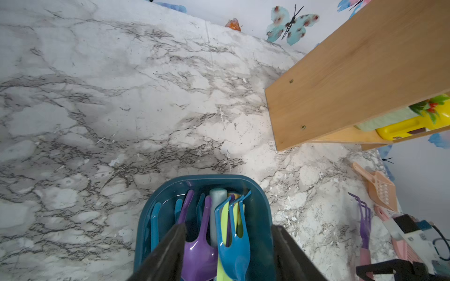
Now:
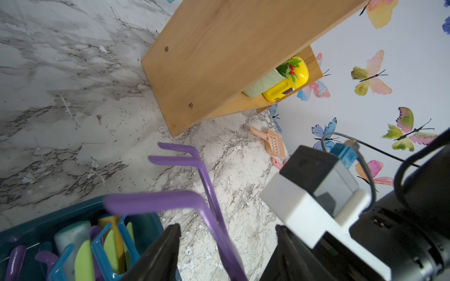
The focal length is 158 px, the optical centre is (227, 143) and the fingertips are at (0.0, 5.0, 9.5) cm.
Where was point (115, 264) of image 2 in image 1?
[236, 228]
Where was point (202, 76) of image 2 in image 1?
[322, 104]
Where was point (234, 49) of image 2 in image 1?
[365, 83]
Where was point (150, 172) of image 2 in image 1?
[258, 174]
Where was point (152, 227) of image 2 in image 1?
[257, 216]
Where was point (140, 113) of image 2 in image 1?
[258, 127]
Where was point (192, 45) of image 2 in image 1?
[318, 78]
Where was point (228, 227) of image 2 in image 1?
[313, 256]
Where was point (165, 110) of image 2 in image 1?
[276, 128]
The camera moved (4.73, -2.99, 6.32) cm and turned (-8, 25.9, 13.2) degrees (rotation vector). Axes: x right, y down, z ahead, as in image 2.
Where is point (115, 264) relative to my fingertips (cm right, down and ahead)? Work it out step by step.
Match in image 1: (236, 228)
Lens distortion: small
Corrected for the turn = (236, 228) rotated by (8, -25.9, -13.2) degrees = (181, 209)
Shift in x = 181 - 115 = 66 px
Pixels from centre = 181 - 227 = -46 px
Depth = (focal length * move right - pixels from centre * move ahead) / shift = (158 * 4.73 - (-46) * 6.32) / 66 = (747.34 - (-290.72)) / 66 = 1038.06 / 66 = 15.7 cm
Right of the camera: about -11.1 cm
Down from the camera: about 11.3 cm
From the fingertips = (right, down, depth) - fingertips = (-11.1, 11.3, 15.7) - (0.0, 5.0, 9.5) = (-11.1, 6.3, 6.2) cm
Between the fingers? no
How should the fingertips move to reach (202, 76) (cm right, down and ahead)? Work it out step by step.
Match in image 1: (322, 104)
Lens distortion: small
Corrected for the turn = (322, 104) rotated by (8, -25.9, -13.2) degrees = (232, 75)
Shift in x = 232 - 202 = 30 px
Pixels from centre = 232 - 227 = 5 px
Depth = (focal length * move right - pixels from centre * move ahead) / shift = (158 * 4.73 - 5 * 6.32) / 30 = (747.34 - 31.6) / 30 = 715.74 / 30 = 23.9 cm
Right of the camera: about -3.7 cm
Down from the camera: about -9.4 cm
From the fingertips = (right, down, depth) - fingertips = (-3.7, -9.4, 23.9) - (0.0, 5.0, 9.5) = (-3.7, -14.4, 14.4) cm
Between the fingers? no
